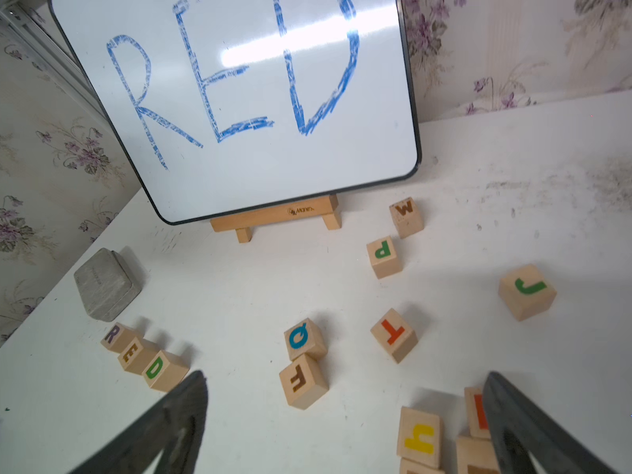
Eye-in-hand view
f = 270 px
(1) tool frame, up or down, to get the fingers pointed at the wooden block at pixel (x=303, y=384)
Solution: down
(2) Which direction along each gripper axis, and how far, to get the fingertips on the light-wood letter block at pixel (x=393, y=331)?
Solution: right by 42 mm, down by 89 mm, forward by 114 mm
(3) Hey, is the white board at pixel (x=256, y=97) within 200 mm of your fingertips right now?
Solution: no
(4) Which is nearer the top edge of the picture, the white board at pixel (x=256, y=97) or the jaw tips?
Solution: the white board at pixel (x=256, y=97)
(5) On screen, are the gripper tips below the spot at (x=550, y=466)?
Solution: no
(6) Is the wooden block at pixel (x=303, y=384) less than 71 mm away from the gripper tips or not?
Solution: no
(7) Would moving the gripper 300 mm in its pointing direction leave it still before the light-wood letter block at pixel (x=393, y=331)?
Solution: no
